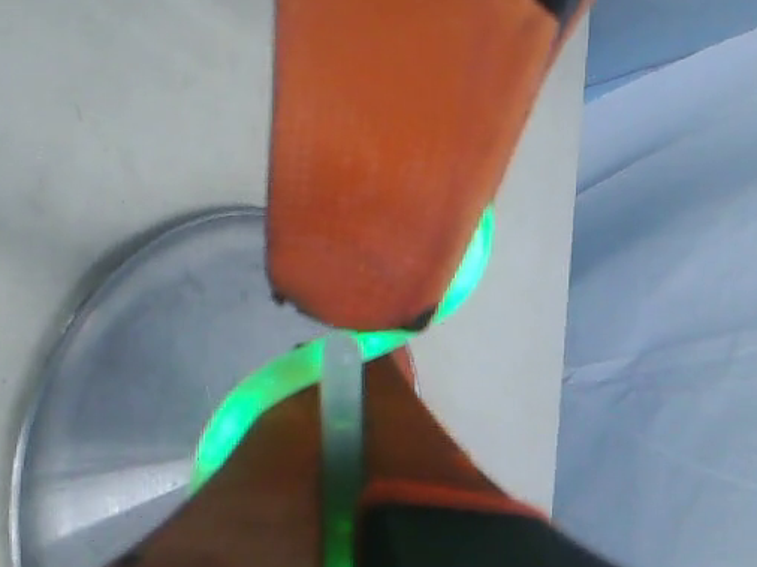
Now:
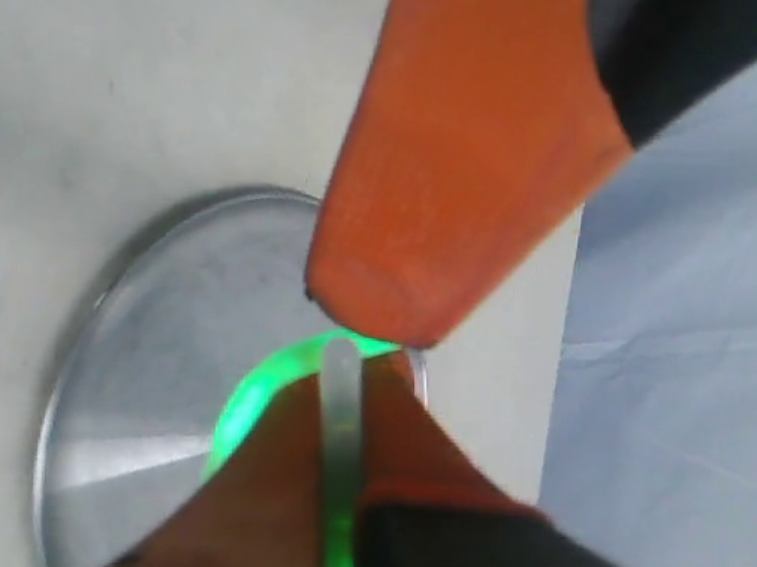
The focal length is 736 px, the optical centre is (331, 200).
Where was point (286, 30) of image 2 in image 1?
[251, 55]
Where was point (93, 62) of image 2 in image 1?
[59, 89]
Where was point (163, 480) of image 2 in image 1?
[148, 501]
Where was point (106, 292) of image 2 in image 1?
[79, 310]
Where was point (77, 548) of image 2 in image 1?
out of view
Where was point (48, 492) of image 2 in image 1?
[26, 521]
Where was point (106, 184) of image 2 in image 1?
[77, 206]
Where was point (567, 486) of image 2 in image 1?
[585, 512]
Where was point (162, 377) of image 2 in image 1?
[142, 396]
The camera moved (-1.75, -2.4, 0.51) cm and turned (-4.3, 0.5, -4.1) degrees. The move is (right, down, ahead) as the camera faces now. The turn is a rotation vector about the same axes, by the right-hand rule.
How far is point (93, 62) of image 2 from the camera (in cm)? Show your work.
In image 1: (59, 89)
Lens distortion: small
Corrected for the turn = (59, 89) rotated by (4.3, -0.5, 4.1) degrees = (58, 11)
Disparity in y = 11 − 62 = -51 px
Pixels from centre = 11 − 200 = -189 px
Depth = (focal length × move down − pixels from centre × move ahead) / disparity = (736 × (-2.4) − (-189) × 0.51) / (-51) = (-1766.4 − (-96.39)) / (-51) = -1670.01 / (-51) = 32.7 cm
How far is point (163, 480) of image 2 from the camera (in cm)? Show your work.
In image 1: (148, 501)
Lens distortion: small
Corrected for the turn = (148, 501) rotated by (4.3, -0.5, 4.1) degrees = (127, 425)
Disparity in y = 425 − 480 = -55 px
Pixels from centre = 425 − 200 = 225 px
Depth = (focal length × move down − pixels from centre × move ahead) / disparity = (736 × (-2.4) − 225 × 0.51) / (-55) = (-1766.4 − 114.75) / (-55) = -1881.15 / (-55) = 34.2 cm
